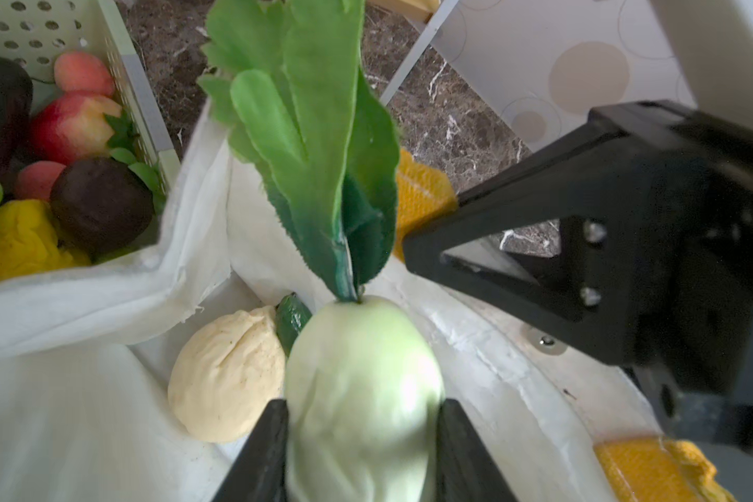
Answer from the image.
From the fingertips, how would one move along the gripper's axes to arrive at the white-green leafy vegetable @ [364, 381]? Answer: Right 0.1 cm, up 1.9 cm, back 0.4 cm.
